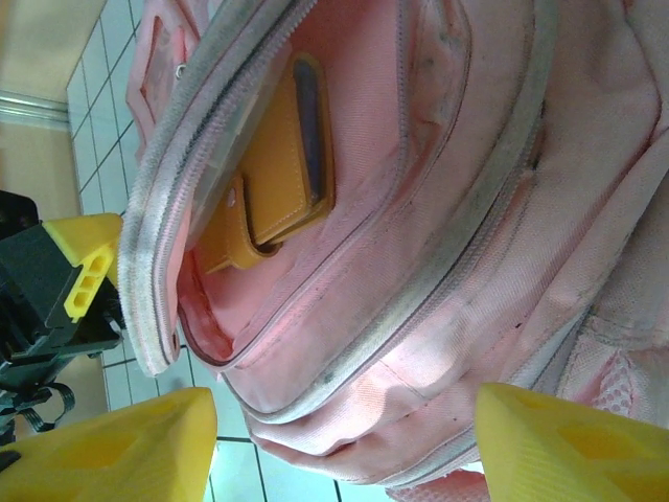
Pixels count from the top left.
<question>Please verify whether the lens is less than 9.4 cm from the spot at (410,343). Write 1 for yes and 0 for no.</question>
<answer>0</answer>
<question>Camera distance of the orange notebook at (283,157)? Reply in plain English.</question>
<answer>Around 16.4 cm.</answer>
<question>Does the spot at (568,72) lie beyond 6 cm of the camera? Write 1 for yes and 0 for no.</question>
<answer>1</answer>
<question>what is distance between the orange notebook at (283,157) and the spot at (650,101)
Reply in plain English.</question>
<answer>Close to 12.1 cm.</answer>
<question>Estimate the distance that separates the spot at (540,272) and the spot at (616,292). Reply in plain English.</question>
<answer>Looks like 2.2 cm.</answer>
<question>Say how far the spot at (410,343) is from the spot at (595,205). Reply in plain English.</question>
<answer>My estimate is 7.8 cm.</answer>
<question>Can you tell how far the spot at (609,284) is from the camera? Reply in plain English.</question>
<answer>Around 12.9 cm.</answer>
